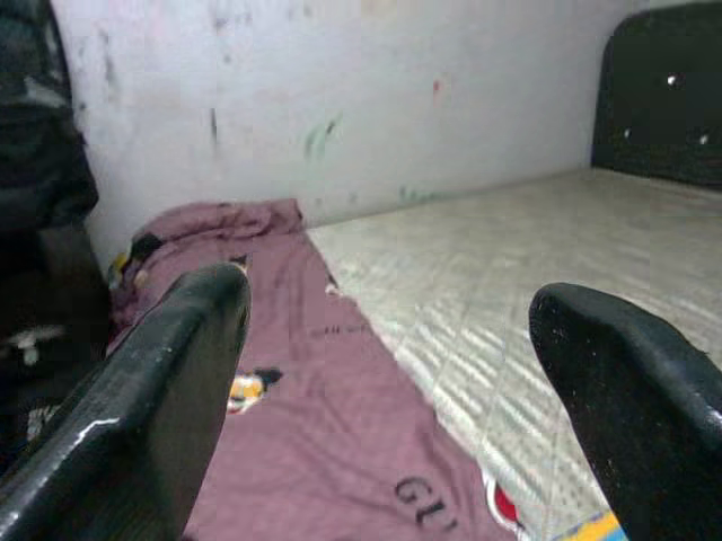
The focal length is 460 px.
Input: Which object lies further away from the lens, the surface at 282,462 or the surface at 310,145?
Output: The surface at 310,145
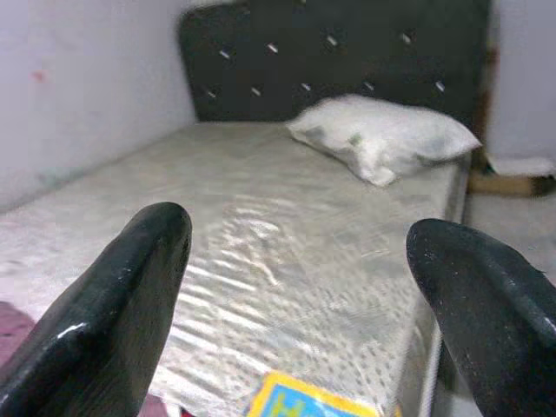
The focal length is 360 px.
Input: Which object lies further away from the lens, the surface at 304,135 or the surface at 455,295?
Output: The surface at 304,135
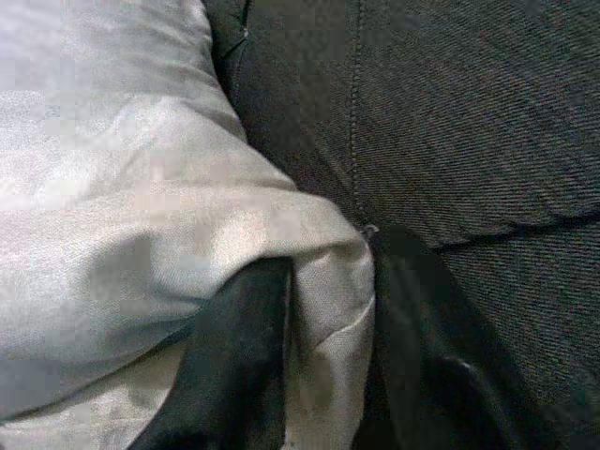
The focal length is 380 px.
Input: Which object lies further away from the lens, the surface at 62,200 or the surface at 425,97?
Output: The surface at 425,97
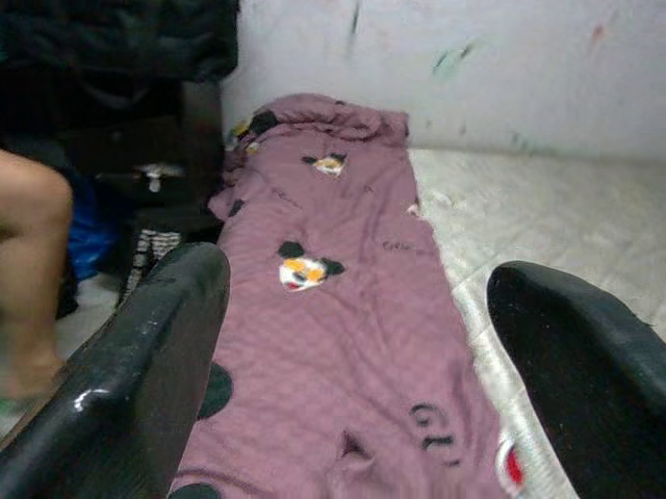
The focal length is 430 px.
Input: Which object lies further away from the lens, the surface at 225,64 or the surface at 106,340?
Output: The surface at 225,64
